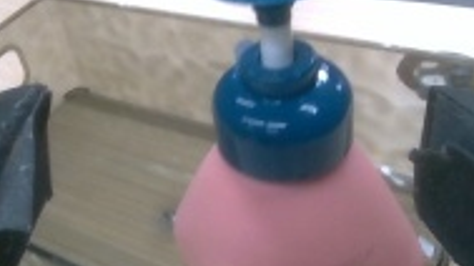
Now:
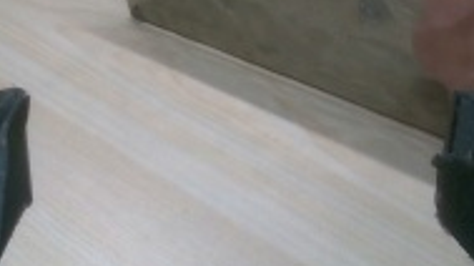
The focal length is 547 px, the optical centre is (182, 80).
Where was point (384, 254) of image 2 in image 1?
out of view
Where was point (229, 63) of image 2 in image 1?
out of view
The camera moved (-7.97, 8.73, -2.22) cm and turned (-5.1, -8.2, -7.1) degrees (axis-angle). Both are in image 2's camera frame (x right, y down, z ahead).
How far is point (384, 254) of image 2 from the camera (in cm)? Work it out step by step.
Match in image 1: out of view, so can't triangulate
Depth by eye ≈ 19.9 cm
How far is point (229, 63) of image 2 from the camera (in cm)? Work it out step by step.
Match in image 1: out of view, so can't triangulate
Depth by eye ≈ 29.7 cm
